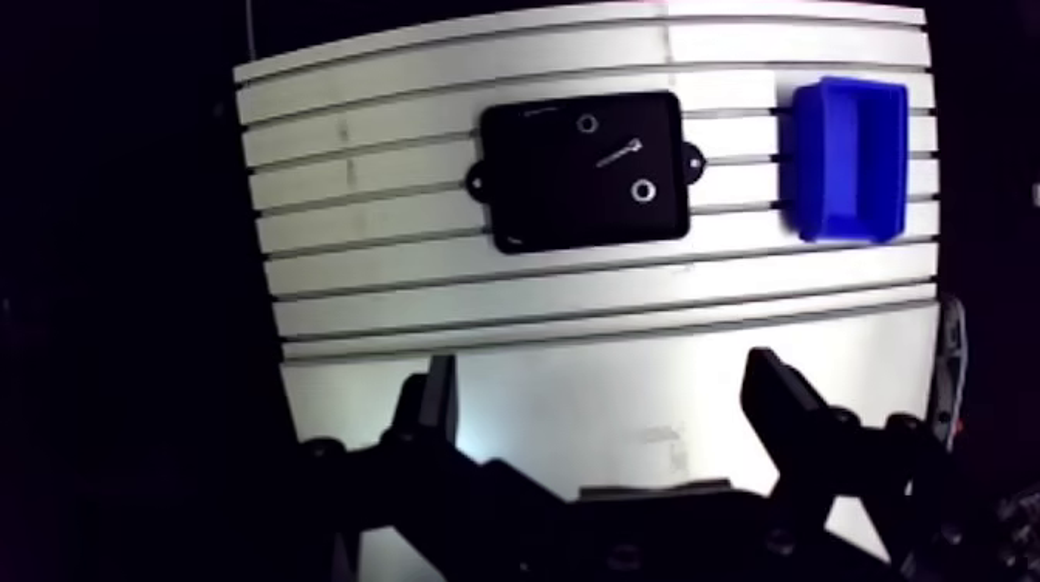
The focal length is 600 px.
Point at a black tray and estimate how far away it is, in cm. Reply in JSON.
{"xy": [542, 209], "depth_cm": 59.4}
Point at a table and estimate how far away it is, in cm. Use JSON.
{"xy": [389, 279], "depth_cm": 63.9}
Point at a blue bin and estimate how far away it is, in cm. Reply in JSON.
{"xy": [807, 163], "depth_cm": 53.3}
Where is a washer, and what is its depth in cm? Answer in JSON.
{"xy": [643, 194], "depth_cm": 58.2}
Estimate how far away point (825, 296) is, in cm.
59.8
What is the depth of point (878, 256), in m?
0.577
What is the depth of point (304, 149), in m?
0.609
